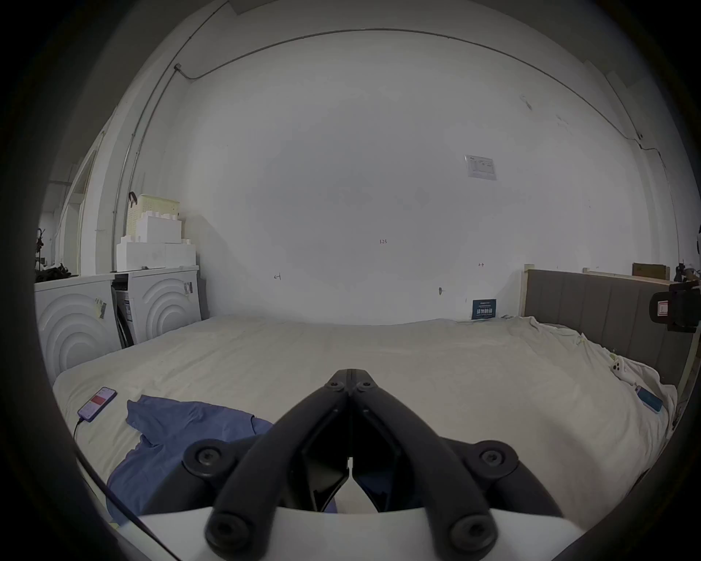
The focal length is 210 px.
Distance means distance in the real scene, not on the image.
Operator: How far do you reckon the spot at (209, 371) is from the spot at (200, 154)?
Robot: 173.4 centimetres
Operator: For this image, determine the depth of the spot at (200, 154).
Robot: 122.3 centimetres
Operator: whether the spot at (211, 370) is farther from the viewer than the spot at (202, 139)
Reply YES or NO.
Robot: NO
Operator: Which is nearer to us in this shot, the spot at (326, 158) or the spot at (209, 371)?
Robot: the spot at (209, 371)
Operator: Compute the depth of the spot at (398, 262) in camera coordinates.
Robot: 115.3 centimetres
